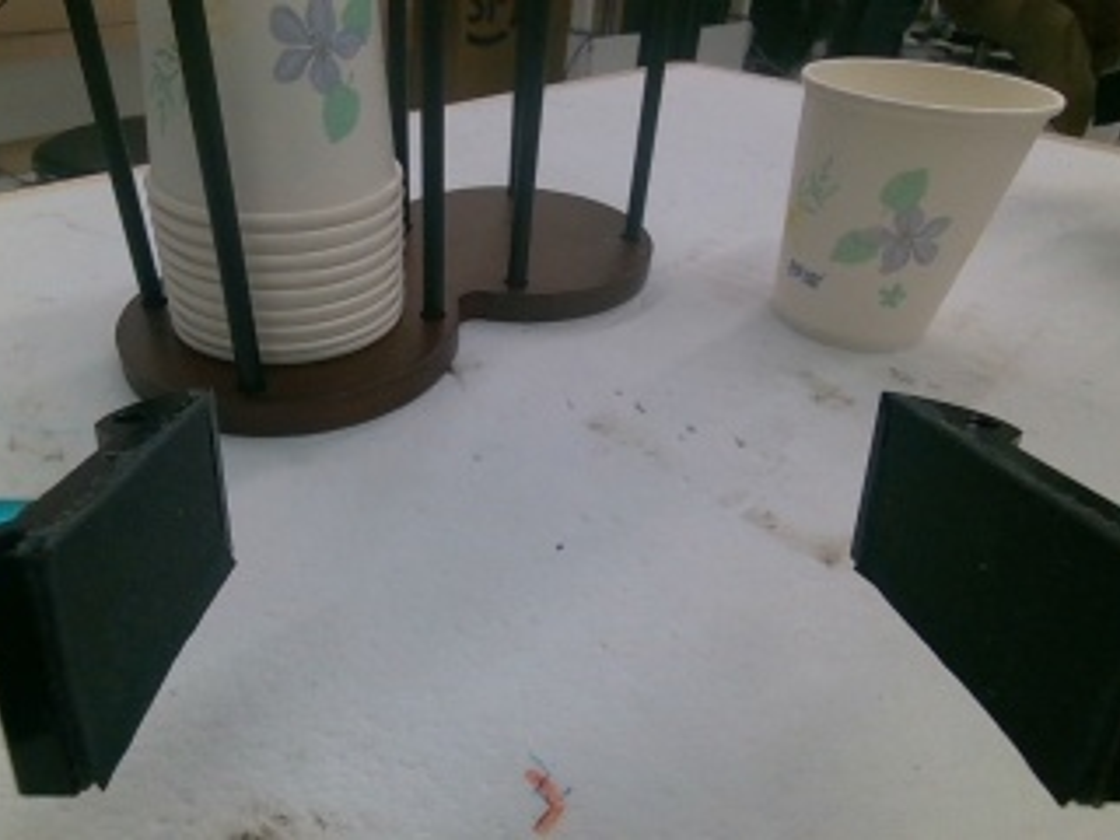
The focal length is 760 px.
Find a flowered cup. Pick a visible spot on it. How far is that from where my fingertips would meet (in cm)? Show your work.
Where the fingertips would meet: at (537, 470), depth ≈ 11.4 cm
Flowered cup: at (918, 131), depth ≈ 21.5 cm
Forward = object depth - fingertip depth = 21.5 - 11.4 = 10.1 cm
Right of the fingertips ≈ 11.8 cm
Down from the fingertips ≈ -9.0 cm
Straight-line distance = sqrt(forward^2 + right^2 + down^2) = sqrt(10.1^2 + 11.8^2 + (-9.0)^2) = 18.0 cm
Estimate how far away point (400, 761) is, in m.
0.13
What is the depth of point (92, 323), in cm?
25.7
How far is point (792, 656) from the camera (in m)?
0.15
